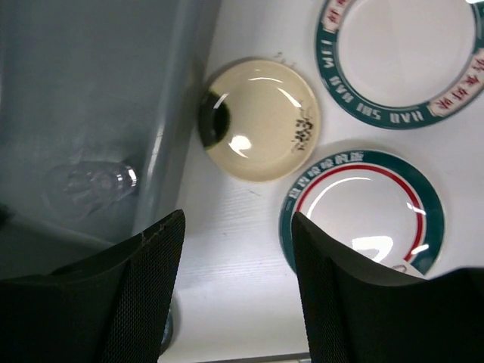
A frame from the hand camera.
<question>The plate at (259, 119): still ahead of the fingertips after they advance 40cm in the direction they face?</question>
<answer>No.</answer>
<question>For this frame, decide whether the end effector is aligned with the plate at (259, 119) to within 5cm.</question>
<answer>No.</answer>
